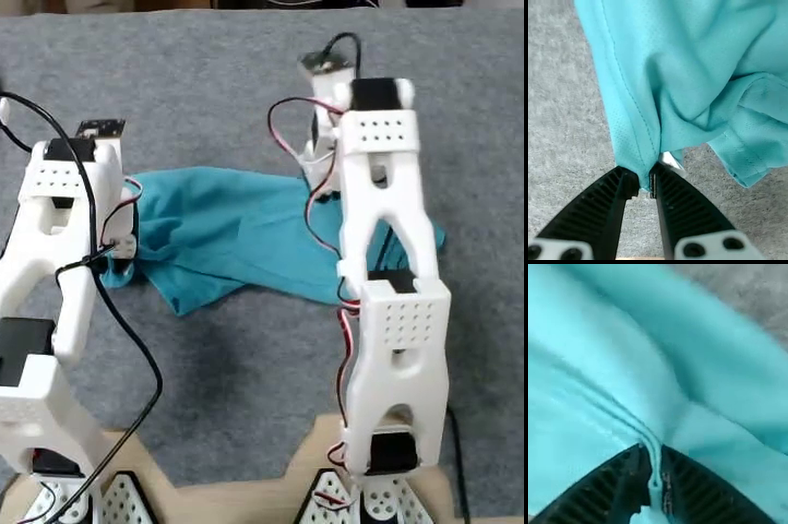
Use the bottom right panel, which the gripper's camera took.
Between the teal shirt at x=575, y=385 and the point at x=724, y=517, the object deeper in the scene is the teal shirt at x=575, y=385.
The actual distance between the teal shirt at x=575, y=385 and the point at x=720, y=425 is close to 0.054 metres.
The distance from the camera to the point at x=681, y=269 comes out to 0.160 metres.
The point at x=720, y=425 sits 0.159 metres from the camera.
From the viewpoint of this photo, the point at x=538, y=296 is 0.148 metres away.
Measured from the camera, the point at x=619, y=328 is 0.152 metres away.
